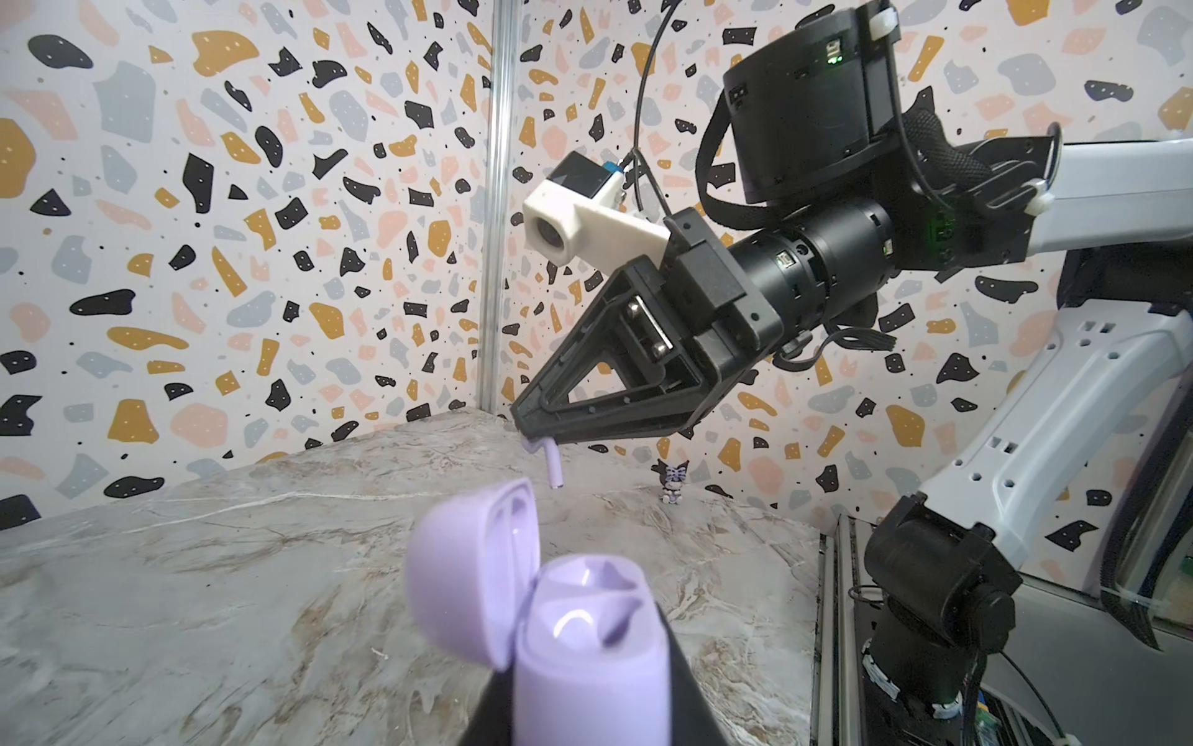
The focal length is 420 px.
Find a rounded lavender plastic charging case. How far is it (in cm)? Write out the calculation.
Position in the image: (565, 620)
Endpoints: (498, 670), (630, 561)
Size in the image = sqrt((630 - 498)**2 + (670 - 561)**2) = 171 px
Real size ~ 3.0 cm
Distance from the camera = focal length * real size / size in the image = 420 * 3.0 / 171 = 7.4 cm
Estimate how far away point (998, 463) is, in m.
0.311
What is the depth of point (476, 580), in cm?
6.7
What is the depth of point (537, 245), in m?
0.240
